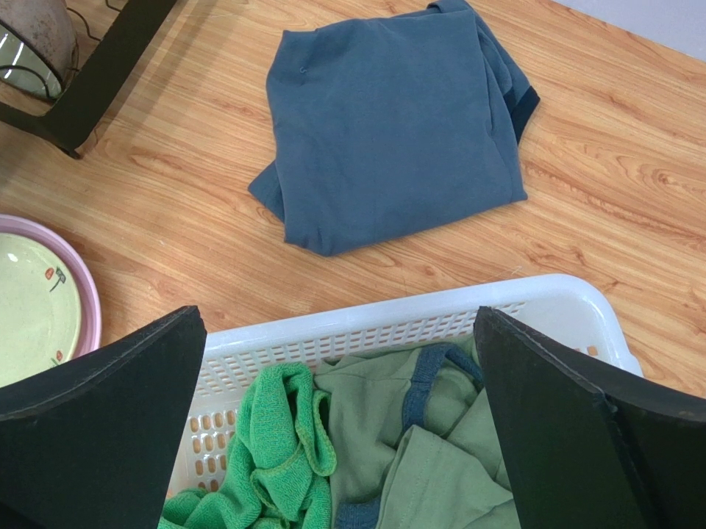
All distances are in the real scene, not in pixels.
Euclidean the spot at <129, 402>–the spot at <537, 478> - 9 cm
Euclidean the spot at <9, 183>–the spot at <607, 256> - 54 cm
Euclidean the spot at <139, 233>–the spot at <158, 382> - 33 cm
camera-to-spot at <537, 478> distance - 10 cm
